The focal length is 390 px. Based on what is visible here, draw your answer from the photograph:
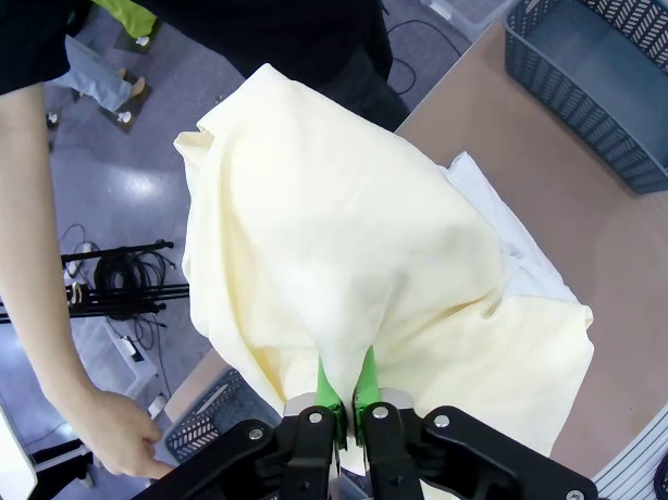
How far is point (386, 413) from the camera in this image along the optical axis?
10.1 cm

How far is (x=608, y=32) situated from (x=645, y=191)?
0.260m

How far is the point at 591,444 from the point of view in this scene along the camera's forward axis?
44.6cm

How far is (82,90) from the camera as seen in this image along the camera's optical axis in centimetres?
146.8

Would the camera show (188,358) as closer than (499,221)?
No

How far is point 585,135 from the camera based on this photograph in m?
0.441

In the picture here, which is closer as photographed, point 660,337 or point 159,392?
point 660,337

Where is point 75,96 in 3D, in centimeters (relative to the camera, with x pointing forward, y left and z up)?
(202.0, 166.5, 99.6)

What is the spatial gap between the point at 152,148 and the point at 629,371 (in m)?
2.003

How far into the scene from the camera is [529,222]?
484 mm

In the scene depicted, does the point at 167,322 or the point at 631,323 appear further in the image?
the point at 167,322

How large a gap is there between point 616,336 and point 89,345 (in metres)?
2.201

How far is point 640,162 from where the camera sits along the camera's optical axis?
362mm

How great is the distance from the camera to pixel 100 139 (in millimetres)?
1915

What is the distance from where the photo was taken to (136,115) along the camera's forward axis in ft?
5.976

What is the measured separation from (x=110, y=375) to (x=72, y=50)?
1652 mm

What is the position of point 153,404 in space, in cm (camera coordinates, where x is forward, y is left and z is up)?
(172.7, 90.0, -77.5)
